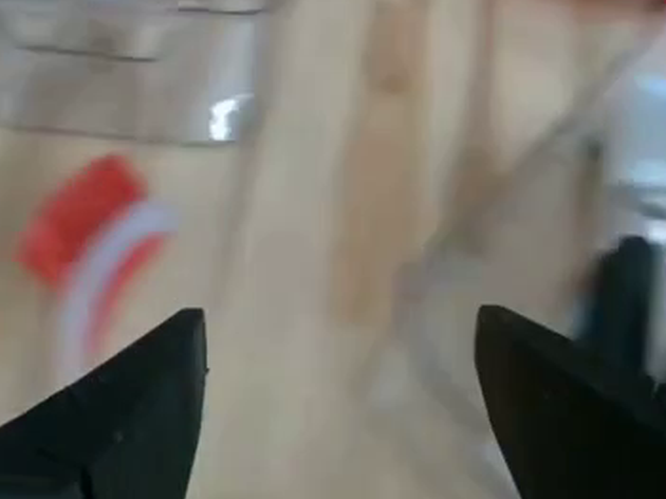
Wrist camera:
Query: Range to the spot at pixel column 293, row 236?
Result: around 303mm
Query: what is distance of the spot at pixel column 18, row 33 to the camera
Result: around 307mm
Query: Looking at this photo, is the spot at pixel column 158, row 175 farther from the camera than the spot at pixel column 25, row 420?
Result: yes
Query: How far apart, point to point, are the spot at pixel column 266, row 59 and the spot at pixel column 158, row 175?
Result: around 95mm
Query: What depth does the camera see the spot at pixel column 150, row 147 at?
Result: around 304mm
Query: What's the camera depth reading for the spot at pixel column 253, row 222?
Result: around 301mm
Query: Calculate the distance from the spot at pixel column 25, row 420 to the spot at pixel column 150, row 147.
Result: around 256mm
